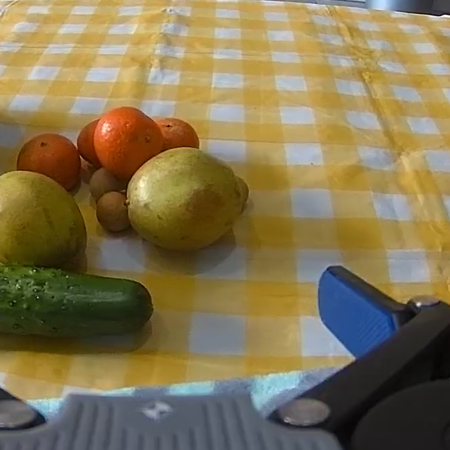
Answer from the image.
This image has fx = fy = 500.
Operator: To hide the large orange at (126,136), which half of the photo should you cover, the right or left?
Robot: left
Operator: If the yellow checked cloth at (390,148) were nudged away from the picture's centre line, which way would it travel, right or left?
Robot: right
